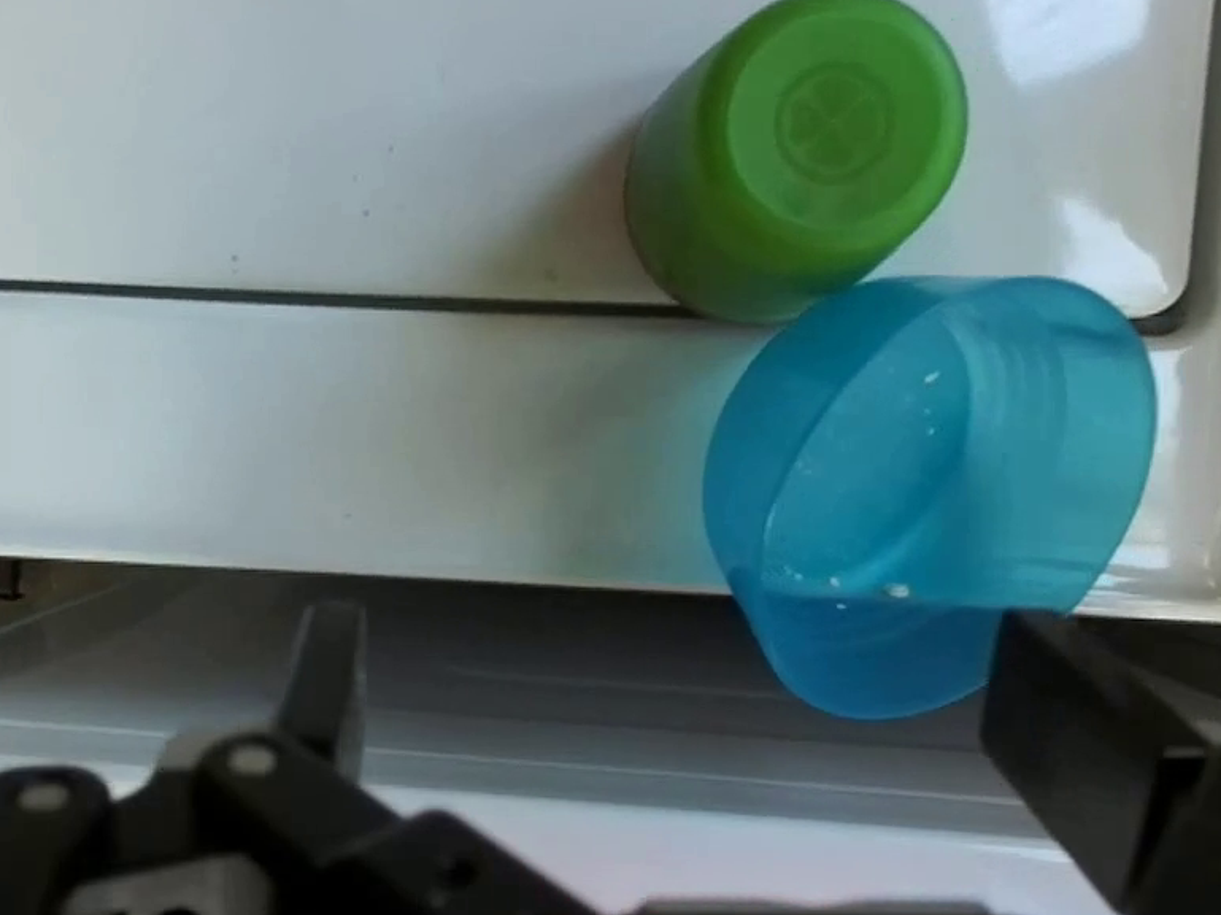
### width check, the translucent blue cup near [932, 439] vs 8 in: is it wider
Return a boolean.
false

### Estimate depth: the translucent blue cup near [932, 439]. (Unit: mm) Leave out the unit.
334

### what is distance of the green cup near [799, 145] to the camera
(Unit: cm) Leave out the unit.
24.3

